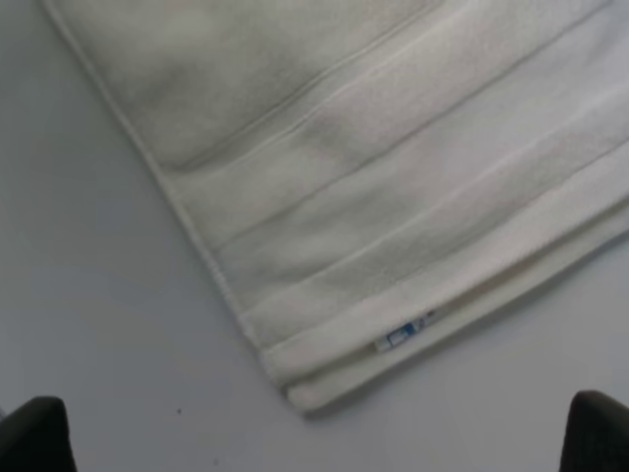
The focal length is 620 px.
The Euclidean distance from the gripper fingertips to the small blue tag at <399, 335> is 5.7 inches.
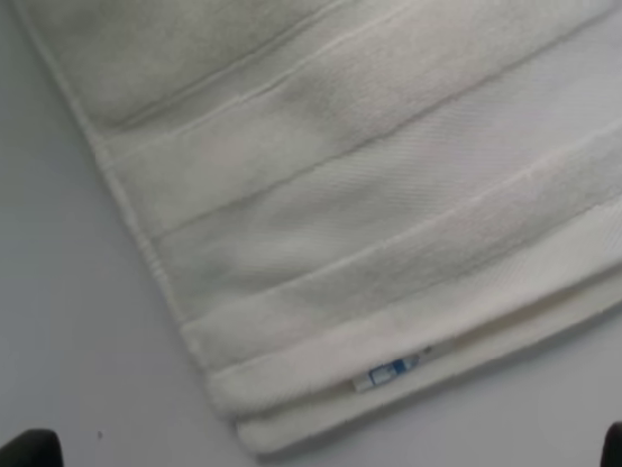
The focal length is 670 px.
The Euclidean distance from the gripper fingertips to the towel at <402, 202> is 4.3 inches.
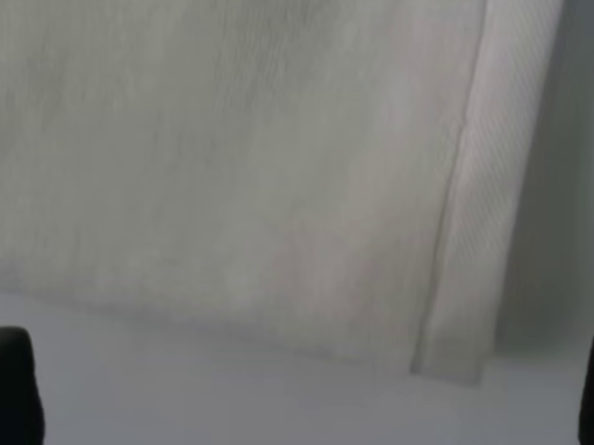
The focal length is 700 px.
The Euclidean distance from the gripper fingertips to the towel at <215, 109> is 4.0 inches.
